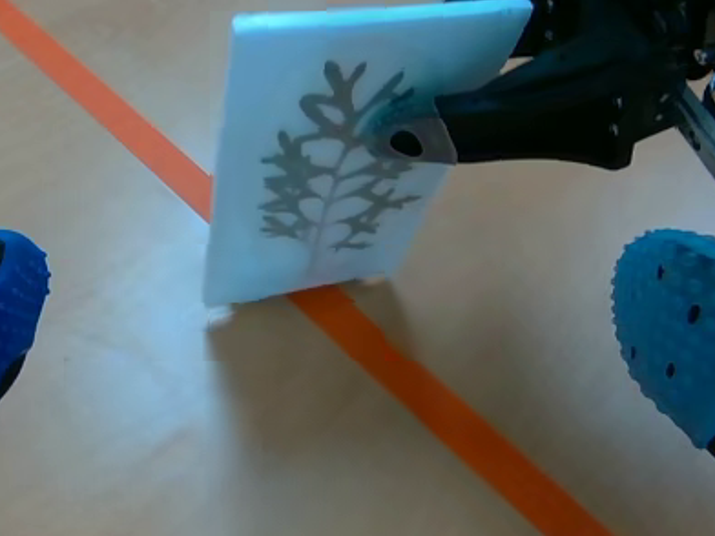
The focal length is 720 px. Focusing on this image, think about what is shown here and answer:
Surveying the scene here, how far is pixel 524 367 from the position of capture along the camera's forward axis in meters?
0.317

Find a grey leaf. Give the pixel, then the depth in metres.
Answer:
(327,159), 0.241 metres

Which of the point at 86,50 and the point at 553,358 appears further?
the point at 86,50

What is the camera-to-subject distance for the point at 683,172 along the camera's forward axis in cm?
39.2

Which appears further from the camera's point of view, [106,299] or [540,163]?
[540,163]

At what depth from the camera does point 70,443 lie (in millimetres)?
269

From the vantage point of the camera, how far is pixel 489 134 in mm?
221

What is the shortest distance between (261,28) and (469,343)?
18.1 cm

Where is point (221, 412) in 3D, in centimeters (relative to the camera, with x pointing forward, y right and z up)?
(28.6, -5.5, -5.8)

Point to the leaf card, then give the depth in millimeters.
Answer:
[360, 143], 239 millimeters

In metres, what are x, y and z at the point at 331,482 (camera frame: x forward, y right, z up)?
(0.279, -0.011, -0.082)

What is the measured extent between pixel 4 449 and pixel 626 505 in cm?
24.0

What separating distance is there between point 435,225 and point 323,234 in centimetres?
8.6

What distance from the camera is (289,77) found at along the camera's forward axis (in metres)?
0.203

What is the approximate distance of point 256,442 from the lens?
0.282 m

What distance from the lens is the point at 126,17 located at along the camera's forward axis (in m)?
0.394

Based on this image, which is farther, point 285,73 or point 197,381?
point 197,381

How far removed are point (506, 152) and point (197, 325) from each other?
0.492 ft

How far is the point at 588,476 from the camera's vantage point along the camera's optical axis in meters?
0.297
